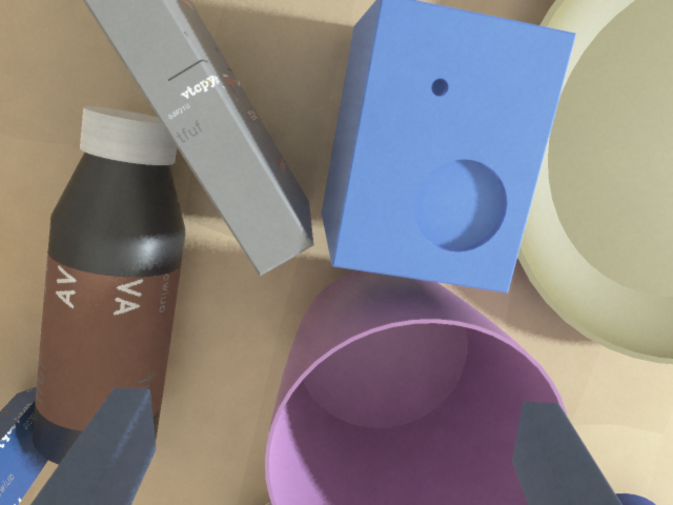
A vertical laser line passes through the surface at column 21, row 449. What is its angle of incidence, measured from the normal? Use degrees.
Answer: 90 degrees
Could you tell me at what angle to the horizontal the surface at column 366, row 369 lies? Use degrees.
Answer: 0 degrees
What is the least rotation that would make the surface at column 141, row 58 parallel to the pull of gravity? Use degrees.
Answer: 90 degrees
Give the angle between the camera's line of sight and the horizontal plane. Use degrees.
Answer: 74 degrees
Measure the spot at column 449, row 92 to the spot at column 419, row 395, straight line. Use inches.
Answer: 6 in
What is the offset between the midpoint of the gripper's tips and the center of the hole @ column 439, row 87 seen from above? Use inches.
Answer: 3 in
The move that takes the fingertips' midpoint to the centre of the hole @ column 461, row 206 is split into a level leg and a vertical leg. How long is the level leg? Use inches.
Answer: 2 in
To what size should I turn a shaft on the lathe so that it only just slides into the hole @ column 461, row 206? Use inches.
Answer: 1 in
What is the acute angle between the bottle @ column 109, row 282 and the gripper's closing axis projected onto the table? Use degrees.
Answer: 80 degrees
